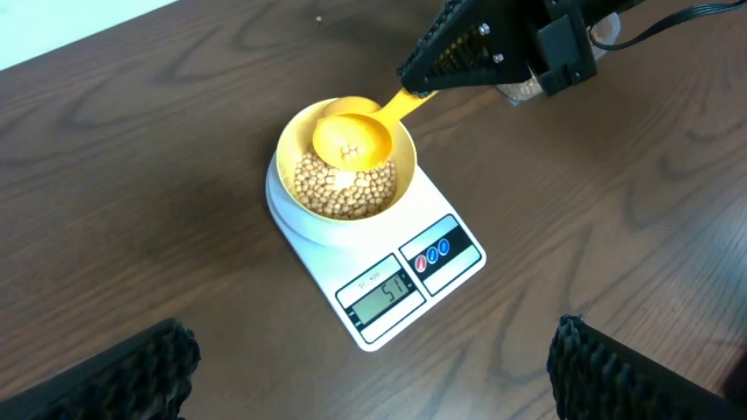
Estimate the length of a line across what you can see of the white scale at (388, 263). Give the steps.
Actual size ≈ 15.1 cm
Edge pixels: (306, 266), (428, 179)
Size in the image = √((428 − 306)² + (266 − 179)²) = 150 px
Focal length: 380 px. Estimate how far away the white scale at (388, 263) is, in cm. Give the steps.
Depth = focal length × actual size ÷ size in the image = 380 × 15.1 ÷ 150 = 38.3 cm
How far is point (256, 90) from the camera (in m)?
0.44
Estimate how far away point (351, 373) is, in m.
0.34
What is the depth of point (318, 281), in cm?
34.1
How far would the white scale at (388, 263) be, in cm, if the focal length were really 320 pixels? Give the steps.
Depth = focal length × actual size ÷ size in the image = 320 × 15.1 ÷ 150 = 32.2 cm
